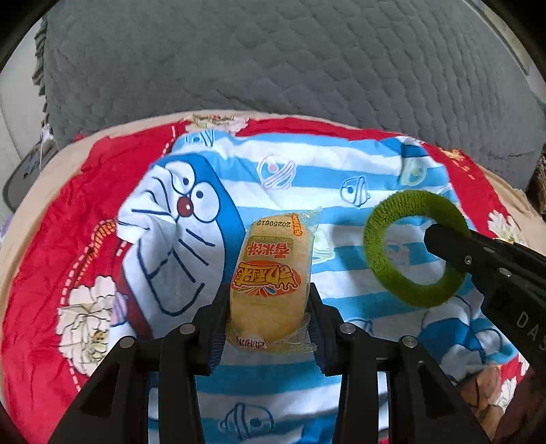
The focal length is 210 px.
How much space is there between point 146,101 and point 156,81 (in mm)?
48

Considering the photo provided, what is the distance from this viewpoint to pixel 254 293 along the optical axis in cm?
9.7

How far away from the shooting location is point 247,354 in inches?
5.04

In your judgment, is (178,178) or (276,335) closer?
(276,335)

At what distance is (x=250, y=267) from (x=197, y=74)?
38.7 centimetres

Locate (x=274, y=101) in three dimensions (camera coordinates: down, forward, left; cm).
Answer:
(-25.4, 35.0, -0.8)

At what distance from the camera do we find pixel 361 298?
15.2 cm

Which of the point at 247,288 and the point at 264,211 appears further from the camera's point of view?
the point at 264,211

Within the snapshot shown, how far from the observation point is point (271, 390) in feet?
0.372

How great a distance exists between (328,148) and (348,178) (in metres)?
0.038

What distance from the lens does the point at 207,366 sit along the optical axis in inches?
2.46

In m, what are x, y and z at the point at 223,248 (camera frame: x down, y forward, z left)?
(0.012, 0.177, 0.040)

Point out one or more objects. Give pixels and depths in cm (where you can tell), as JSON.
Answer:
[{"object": "beige cover", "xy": [32, 191]}, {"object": "blue-and-white striped cartoon-cat cloth", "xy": [307, 171], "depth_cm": 19.1}]

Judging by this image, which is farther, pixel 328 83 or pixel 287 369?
pixel 328 83

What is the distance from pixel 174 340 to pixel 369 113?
1.594 ft

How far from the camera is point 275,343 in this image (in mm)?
86

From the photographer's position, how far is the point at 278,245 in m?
0.114

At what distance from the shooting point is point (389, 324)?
140 mm
